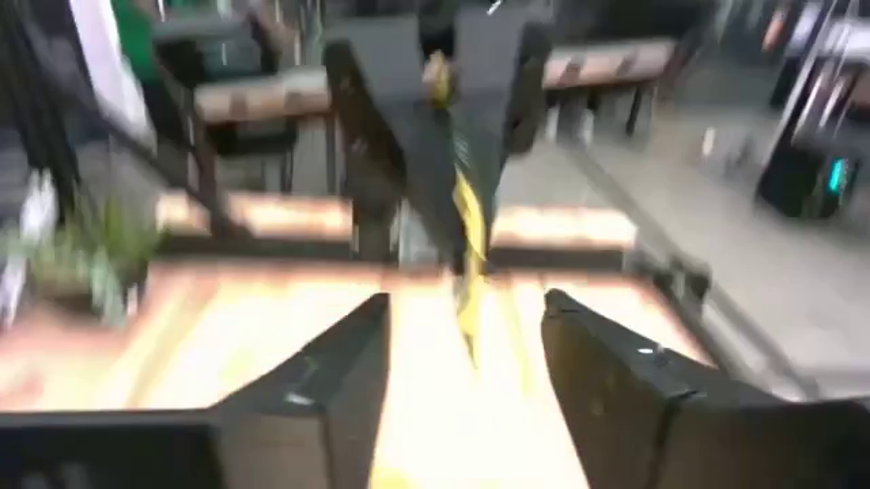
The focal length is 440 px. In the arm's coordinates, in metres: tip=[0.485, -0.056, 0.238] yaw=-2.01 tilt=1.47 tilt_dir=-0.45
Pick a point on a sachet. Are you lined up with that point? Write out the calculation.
Sachet: at (471, 228)
Where the gripper would land if it went straight down: (475, 316)
Error right in the image ≈ -0.002 m
Error up in the image ≈ 0.010 m
Image right, in the arm's axes = (cos(yaw), sin(yaw)) = (cos(-2.01), sin(-2.01)) = (-0.425, -0.905)
Image up, in the arm's axes = (-sin(yaw), cos(yaw)) = (0.905, -0.425)
Move = error right × image right + error up × image up = -0.002 × (-0.425, -0.905) + 0.010 × (0.905, -0.425) = (0.010, -0.002) m
Target = tip + move = (0.485, -0.056) + (0.010, -0.002) = (0.495, -0.058) m
Length of the move = √(0.010² + (-0.002)²) = 0.010 m
Lined up (within 0.02 m)? 0.010 < 0.02, so yes
